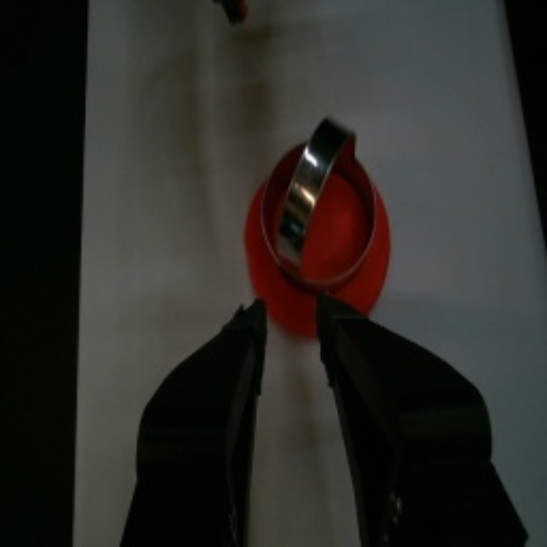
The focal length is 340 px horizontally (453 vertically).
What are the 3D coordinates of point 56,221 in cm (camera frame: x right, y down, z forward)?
(-14.6, -2.6, 22.3)

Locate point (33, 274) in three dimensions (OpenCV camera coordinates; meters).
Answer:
(-0.160, 0.001, 0.220)

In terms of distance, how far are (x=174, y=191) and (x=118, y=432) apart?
0.116 m

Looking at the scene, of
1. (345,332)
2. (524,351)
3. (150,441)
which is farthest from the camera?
(524,351)

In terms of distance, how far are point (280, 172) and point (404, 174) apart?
73 mm

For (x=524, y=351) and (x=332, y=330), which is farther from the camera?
(x=524, y=351)

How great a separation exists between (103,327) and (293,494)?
0.137 m

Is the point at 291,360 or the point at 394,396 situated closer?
the point at 394,396

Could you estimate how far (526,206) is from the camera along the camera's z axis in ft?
0.602

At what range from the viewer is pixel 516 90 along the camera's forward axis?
19.2cm

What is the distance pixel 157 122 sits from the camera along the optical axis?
222 mm

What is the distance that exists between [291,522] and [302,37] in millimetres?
218

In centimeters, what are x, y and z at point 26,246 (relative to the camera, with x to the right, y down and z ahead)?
(-16.6, -1.3, 22.4)

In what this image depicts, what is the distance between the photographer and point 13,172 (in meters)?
0.233

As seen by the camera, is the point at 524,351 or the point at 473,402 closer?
the point at 473,402

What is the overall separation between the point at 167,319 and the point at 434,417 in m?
0.165

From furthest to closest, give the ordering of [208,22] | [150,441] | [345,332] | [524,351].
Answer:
[208,22], [524,351], [345,332], [150,441]

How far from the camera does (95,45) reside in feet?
0.776

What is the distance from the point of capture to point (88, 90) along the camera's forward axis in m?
0.233

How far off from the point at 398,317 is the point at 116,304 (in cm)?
17.0

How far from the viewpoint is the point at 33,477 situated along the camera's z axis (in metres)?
0.202

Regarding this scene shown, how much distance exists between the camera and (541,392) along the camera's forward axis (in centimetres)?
17.1

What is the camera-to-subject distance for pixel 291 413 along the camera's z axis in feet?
0.613
